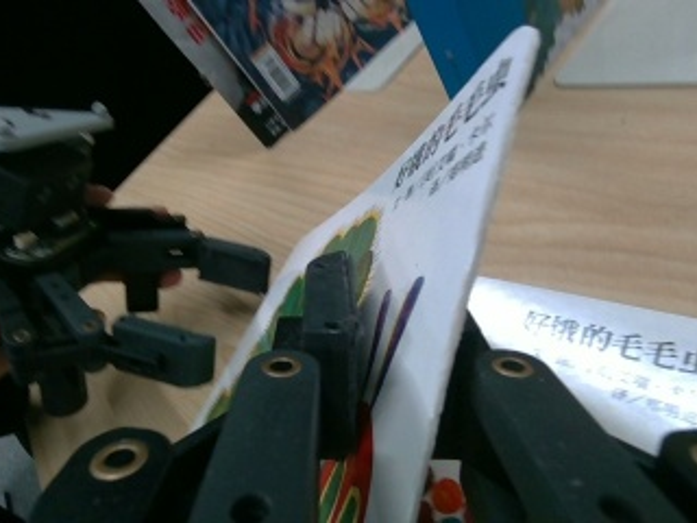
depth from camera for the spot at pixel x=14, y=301 177mm
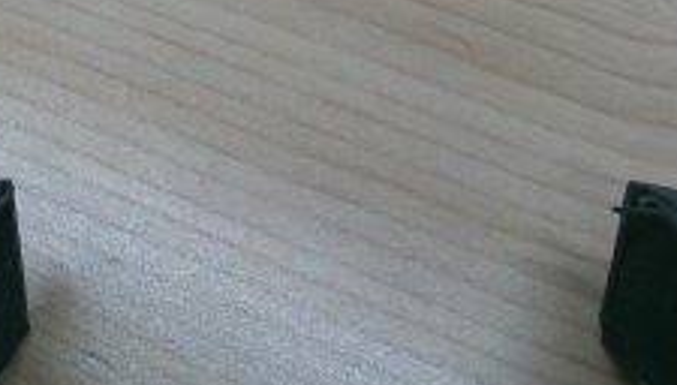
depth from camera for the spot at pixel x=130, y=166 107mm
